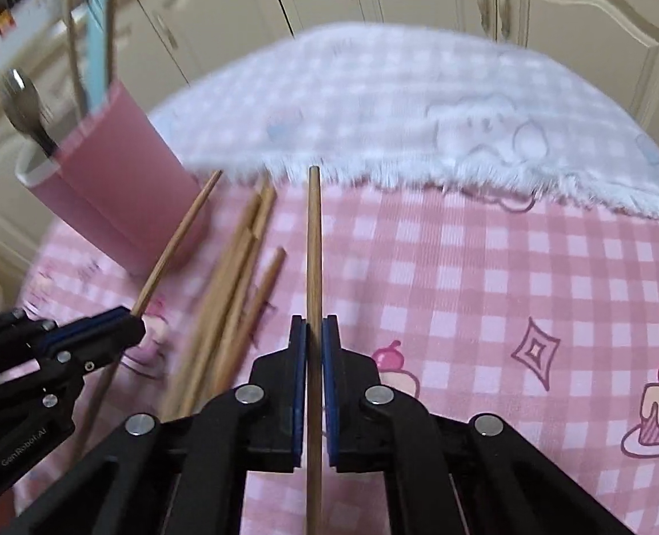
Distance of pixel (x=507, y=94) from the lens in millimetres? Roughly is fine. About 206 mm.
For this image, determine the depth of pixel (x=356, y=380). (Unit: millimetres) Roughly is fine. About 92 mm.
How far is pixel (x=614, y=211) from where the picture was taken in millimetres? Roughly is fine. About 154 mm.
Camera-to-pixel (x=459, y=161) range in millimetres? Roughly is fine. About 188 mm.
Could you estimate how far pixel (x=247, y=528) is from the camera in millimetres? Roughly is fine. About 133 mm.
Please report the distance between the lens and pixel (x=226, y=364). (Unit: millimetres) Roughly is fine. About 167 mm.
